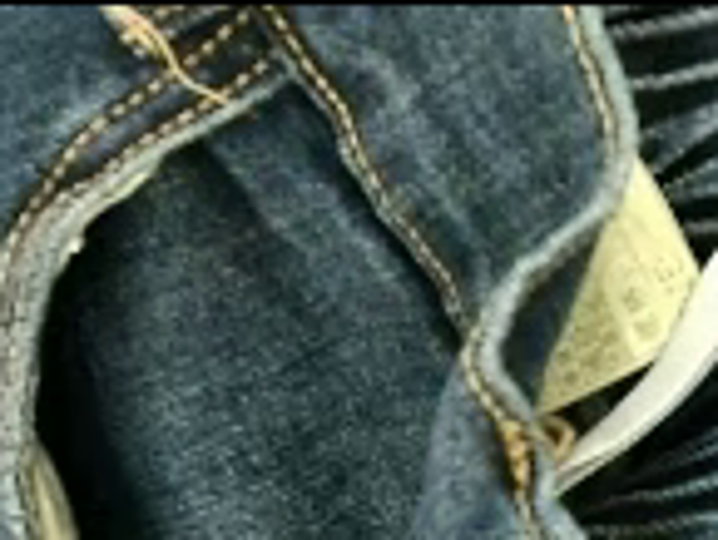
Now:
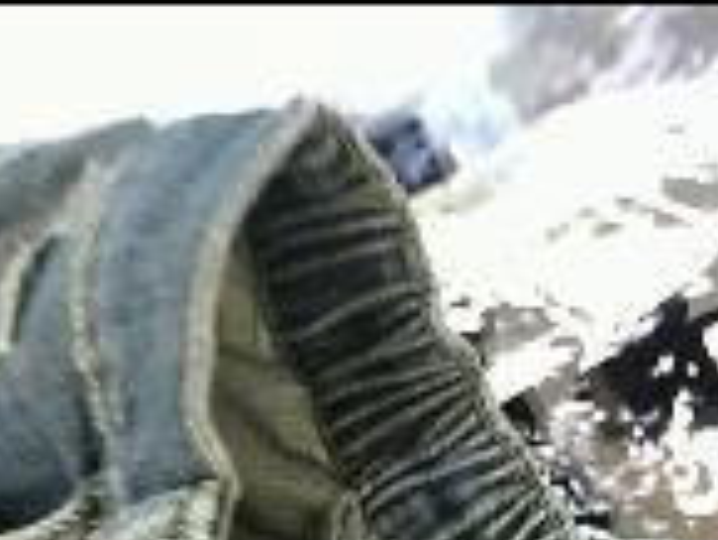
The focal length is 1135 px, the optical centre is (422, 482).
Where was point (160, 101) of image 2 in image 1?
out of view
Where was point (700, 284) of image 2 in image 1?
out of view
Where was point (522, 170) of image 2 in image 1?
out of view
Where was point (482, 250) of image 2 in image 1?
out of view
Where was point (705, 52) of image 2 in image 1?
out of view
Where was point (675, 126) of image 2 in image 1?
out of view
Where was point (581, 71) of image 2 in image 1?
out of view
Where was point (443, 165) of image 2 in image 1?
out of view
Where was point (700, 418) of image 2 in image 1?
out of view
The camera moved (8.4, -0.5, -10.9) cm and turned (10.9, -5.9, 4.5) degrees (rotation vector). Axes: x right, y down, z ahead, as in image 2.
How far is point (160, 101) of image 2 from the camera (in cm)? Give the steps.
Same point in image 1: out of view, so can't triangulate
Depth by eye ≈ 29.1 cm
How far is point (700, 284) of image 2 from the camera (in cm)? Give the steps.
Same point in image 1: out of view, so can't triangulate
Depth by eye ≈ 26.7 cm
